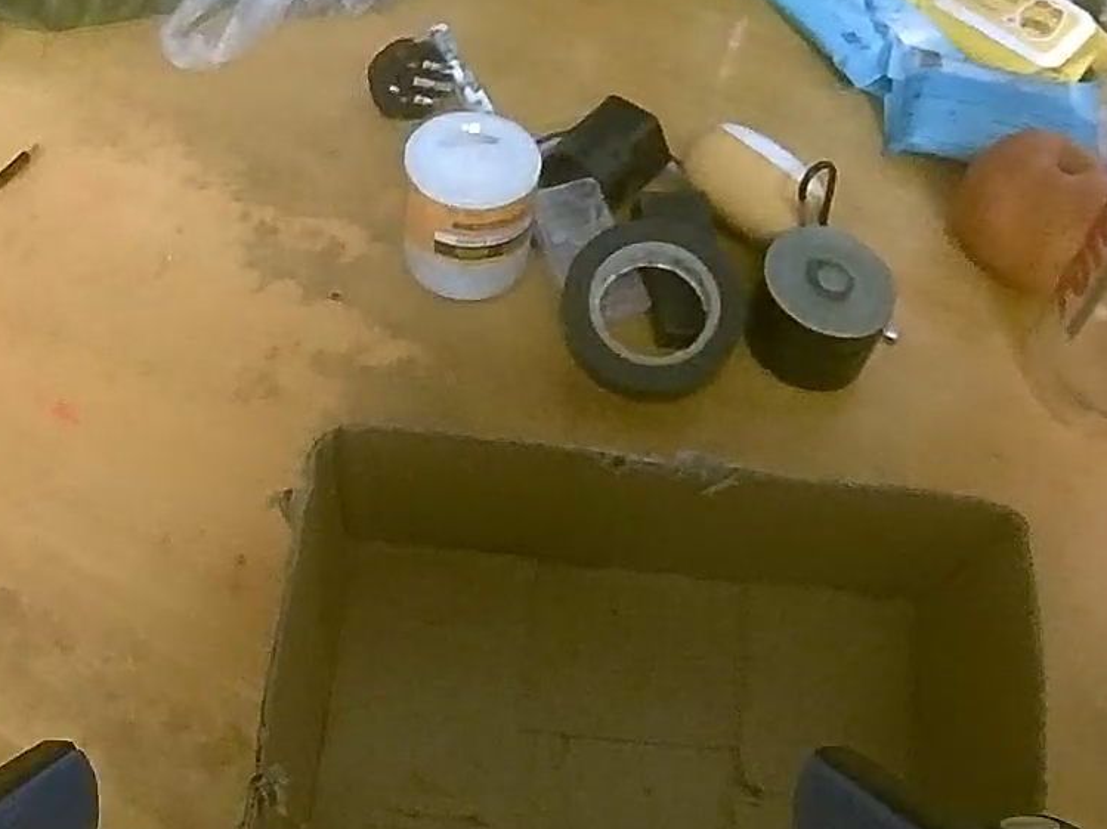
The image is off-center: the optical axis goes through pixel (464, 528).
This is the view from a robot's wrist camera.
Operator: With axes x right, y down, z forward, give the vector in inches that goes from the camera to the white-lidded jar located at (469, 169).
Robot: (0.3, -5.1, 16.3)
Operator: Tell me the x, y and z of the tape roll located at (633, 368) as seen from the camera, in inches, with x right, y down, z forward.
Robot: (2.8, -2.1, 16.5)
